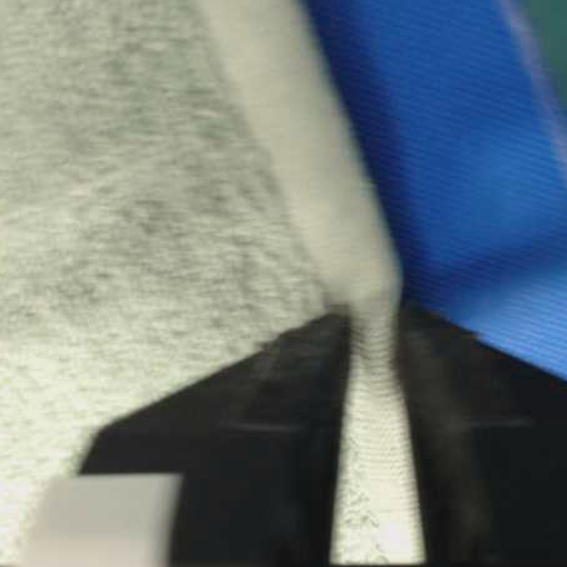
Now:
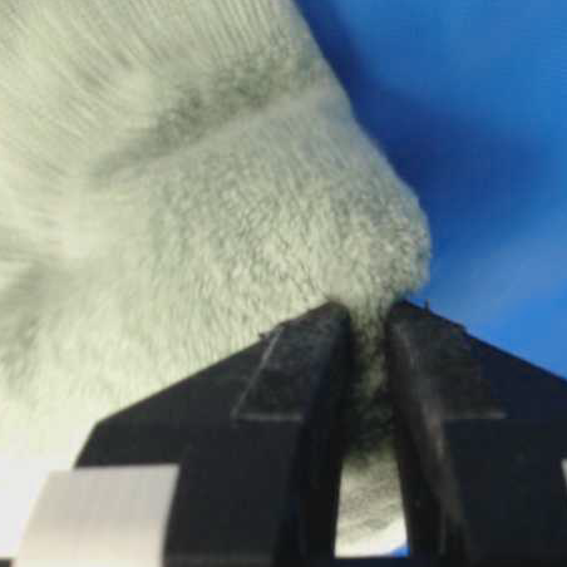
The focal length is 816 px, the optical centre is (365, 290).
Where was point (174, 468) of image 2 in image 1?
on the gripper
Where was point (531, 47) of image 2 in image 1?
out of view
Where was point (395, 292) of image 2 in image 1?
moved
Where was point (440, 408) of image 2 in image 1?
on the gripper
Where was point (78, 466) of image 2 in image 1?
on the gripper
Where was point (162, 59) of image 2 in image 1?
out of view
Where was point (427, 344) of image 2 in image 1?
on the gripper
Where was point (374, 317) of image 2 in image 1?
moved
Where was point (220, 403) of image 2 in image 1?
on the gripper
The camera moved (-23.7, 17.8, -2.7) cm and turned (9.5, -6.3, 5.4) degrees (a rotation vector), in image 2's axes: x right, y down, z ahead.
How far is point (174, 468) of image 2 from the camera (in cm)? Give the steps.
Match in image 1: it moves with the camera, so can't triangulate
Depth ≈ 8.0 cm
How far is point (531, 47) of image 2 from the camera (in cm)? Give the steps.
Match in image 1: out of view, so can't triangulate
Depth ≈ 20.9 cm
